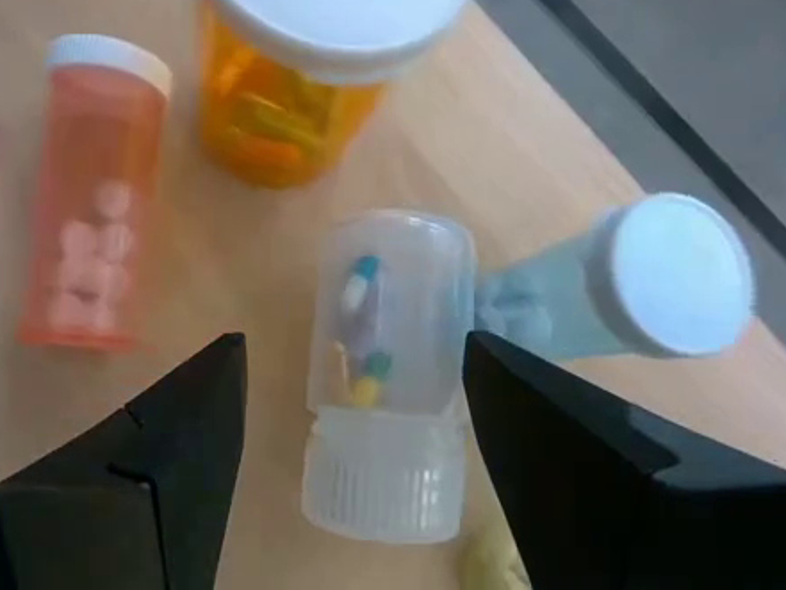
<question>An arrow drawn on the photo from the pale round cap at column 671, row 287 to the pale bluish-white cap at column 339, row 9 points which way horizontally, left or right?</question>
<answer>Left</answer>
<question>Suppose the image is rotated 180 degrees. Which of the small medicine bottle at column 109, row 81 or the pale round cap at column 671, row 287 would end up nearer the bottom edge?</question>
<answer>The small medicine bottle</answer>
<question>If a scanner swept across the photo starting from its left edge, which would it reach first, the small medicine bottle at column 109, row 81 or the pale bluish-white cap at column 339, row 9?</question>
<answer>The small medicine bottle</answer>
<question>To slide the pale round cap at column 671, row 287 away from the centre of the photo, which side of it should I push, right or left?</question>
<answer>Left</answer>
